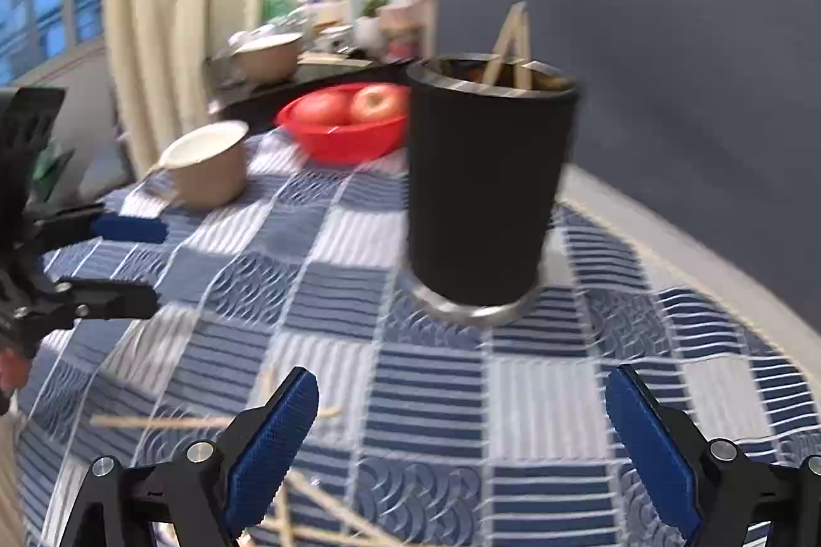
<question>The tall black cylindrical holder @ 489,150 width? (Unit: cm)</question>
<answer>about 8.9 cm</answer>
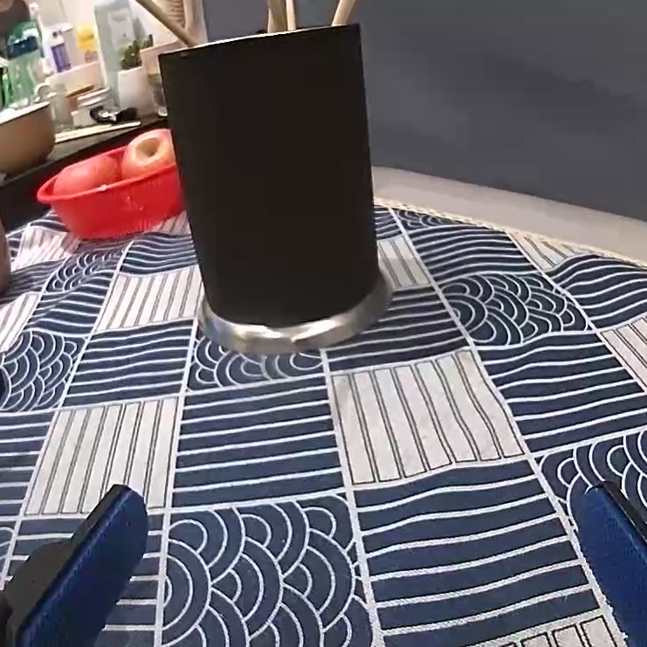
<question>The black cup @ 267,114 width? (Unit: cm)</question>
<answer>about 9.7 cm</answer>
